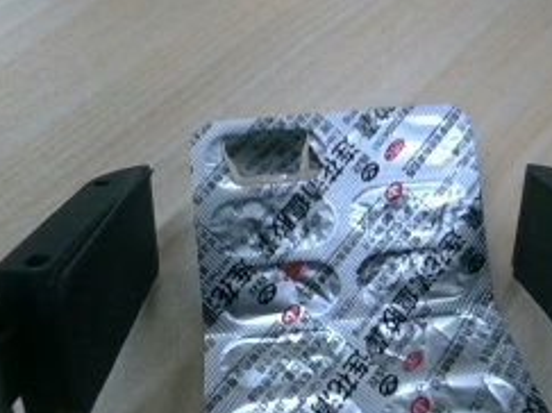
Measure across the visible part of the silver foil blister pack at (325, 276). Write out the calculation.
Actual size ≈ 5.5 cm
Edges: (200, 283), (486, 269)
Size in pixels = √((486 - 200)² + (283 - 269)²) = 286 px
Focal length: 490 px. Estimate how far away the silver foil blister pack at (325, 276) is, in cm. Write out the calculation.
Distance = focal length × actual size / size in pixels = 490 × 5.5 / 286 = 9.4 cm
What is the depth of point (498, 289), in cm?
10.2
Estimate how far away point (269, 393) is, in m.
0.09
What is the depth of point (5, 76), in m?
0.12
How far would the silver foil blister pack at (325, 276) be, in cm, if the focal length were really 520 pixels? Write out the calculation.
Distance = focal length × actual size / size in pixels = 520 × 5.5 / 286 = 10.0 cm
